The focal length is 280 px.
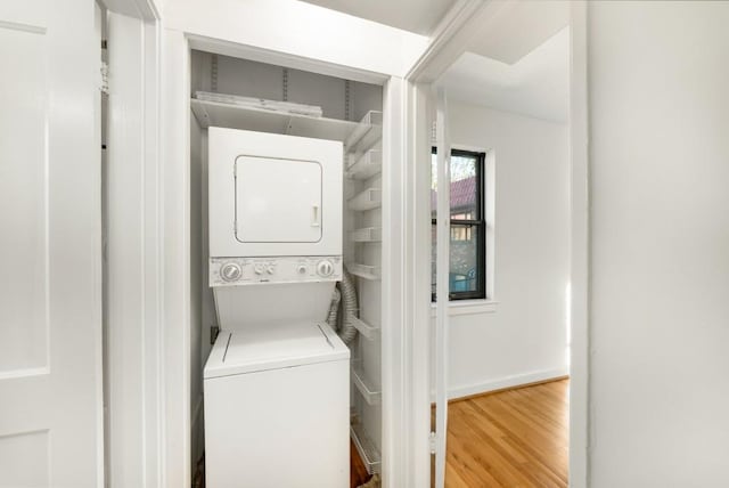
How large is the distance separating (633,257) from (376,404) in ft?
4.79

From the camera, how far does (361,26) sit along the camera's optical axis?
135 centimetres

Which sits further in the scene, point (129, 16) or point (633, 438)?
point (129, 16)

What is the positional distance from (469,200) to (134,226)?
98.8 inches

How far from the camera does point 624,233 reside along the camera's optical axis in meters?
0.52

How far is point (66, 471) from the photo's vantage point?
82cm

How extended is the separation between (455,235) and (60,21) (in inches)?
102

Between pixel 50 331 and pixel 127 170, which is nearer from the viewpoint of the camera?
pixel 50 331

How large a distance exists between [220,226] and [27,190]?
610 millimetres

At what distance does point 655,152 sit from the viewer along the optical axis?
476 mm

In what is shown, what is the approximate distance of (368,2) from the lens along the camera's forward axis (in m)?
0.99

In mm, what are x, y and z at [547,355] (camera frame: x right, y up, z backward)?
(1806, -1097, -2807)

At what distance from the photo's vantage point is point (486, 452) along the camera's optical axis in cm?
188

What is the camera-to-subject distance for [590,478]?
573mm

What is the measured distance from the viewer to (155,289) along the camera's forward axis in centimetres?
107

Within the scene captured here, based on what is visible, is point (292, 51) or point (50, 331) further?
point (292, 51)

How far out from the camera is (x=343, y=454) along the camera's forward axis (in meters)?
1.37

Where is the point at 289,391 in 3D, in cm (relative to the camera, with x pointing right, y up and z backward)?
(-34, -66, -128)

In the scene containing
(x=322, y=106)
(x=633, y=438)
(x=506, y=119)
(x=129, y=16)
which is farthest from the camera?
(x=506, y=119)

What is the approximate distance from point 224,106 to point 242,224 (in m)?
0.62

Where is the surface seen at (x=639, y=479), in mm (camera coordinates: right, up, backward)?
(482, -412, -498)

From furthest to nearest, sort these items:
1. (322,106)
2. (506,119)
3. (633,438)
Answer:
(506,119) > (322,106) > (633,438)

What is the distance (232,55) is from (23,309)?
1.19 meters
